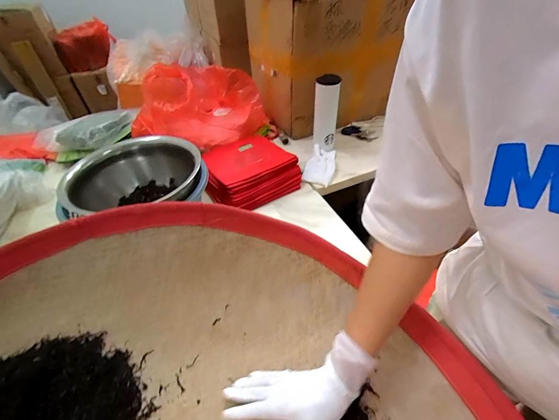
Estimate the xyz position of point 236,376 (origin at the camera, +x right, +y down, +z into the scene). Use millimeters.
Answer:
(-67, 262, 430)

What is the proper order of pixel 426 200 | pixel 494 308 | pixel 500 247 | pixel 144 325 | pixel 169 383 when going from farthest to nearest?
pixel 144 325
pixel 169 383
pixel 494 308
pixel 426 200
pixel 500 247

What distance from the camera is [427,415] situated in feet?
1.19

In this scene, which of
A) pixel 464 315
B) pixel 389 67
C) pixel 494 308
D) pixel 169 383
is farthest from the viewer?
pixel 389 67

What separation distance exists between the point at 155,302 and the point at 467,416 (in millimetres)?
492

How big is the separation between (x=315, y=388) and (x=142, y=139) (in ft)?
2.17

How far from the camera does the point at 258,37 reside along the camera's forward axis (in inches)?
35.58

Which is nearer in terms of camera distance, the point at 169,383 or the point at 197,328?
the point at 169,383

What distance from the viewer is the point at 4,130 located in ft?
3.41

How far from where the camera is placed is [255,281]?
505 millimetres

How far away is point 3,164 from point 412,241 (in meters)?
1.06

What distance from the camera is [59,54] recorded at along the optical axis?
5.849 feet

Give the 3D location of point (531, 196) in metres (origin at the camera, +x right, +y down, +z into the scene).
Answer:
(0.181, -0.010, 0.196)

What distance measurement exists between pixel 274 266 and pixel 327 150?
1.682 ft

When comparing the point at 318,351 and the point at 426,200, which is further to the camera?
the point at 318,351

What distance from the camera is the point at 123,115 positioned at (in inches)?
39.47

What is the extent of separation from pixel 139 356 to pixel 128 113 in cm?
90.7

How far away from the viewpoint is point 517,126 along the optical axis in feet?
0.60

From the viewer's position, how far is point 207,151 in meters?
0.85

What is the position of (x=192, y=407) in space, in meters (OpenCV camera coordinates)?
(-0.128, 0.289, 0.401)

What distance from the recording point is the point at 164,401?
40.8 cm

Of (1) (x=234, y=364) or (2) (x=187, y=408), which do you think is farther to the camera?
(1) (x=234, y=364)

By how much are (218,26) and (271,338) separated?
1.24 meters
